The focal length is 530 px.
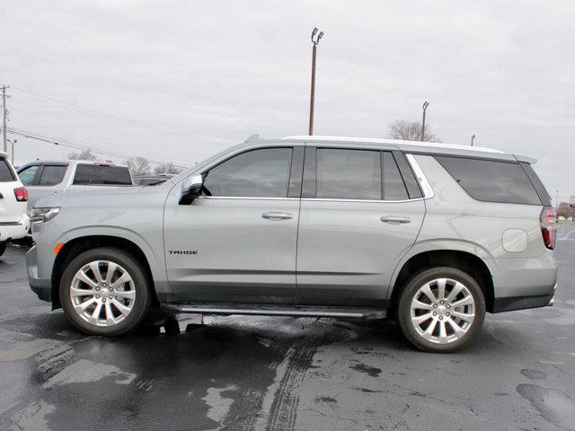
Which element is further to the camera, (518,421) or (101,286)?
(101,286)

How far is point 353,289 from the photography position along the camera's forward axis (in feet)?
15.5

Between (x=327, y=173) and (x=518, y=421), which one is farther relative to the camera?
(x=327, y=173)

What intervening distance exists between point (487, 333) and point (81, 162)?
957cm

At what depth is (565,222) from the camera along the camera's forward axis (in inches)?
2913

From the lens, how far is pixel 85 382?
12.6 ft

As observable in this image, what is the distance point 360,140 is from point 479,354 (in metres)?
2.25

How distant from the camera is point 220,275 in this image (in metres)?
4.75

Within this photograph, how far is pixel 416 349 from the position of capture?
16.0 feet

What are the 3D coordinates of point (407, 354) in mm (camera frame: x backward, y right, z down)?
(-4781, 1075, 1244)

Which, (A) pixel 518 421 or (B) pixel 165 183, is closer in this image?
(A) pixel 518 421

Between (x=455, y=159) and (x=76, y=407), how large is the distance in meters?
3.73

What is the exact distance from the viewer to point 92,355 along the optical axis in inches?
176

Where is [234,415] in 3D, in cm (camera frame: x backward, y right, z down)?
(-335, -33, 125)

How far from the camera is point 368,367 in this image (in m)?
4.38

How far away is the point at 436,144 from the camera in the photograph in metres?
5.10

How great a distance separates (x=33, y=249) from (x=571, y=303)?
271 inches

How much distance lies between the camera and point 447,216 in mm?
4734

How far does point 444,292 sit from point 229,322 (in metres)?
2.26

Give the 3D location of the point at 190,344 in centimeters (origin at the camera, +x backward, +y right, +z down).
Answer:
(-484, -88, 117)

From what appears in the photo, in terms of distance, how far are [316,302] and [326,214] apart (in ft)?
2.65
